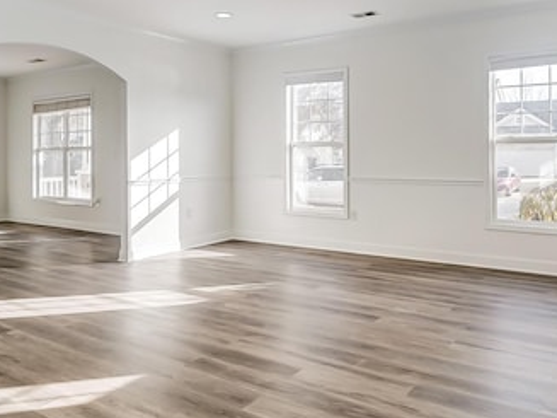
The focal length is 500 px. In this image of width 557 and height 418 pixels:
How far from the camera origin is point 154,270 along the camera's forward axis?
5284 millimetres

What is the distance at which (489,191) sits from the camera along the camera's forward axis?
5100mm

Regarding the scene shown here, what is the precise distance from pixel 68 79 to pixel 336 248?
537 cm

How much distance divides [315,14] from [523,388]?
13.4ft

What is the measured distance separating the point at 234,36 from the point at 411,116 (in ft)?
7.91

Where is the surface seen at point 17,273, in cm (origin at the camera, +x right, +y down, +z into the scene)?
(-260, 64, 521)

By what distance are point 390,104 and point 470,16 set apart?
1243 mm

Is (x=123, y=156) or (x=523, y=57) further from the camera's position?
(x=123, y=156)

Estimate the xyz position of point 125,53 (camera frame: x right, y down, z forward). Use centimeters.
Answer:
(-169, -173, 563)

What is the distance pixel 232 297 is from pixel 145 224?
2232 mm

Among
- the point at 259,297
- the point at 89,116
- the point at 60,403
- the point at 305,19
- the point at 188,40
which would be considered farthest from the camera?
the point at 89,116

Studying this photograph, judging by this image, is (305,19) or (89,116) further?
(89,116)

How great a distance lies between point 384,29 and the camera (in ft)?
18.4

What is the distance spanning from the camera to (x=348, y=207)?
6.16 m

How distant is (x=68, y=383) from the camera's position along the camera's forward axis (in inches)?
105

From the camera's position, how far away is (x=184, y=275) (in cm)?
503

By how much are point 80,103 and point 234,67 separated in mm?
2919

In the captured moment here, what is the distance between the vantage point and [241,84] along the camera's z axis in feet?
22.8

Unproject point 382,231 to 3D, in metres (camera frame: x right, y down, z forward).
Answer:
(1.25, 0.26, 5.90)

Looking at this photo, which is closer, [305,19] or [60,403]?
[60,403]

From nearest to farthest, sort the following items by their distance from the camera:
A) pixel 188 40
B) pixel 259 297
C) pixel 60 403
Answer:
pixel 60 403, pixel 259 297, pixel 188 40

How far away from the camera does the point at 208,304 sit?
4.03 metres

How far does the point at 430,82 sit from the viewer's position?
17.7 ft
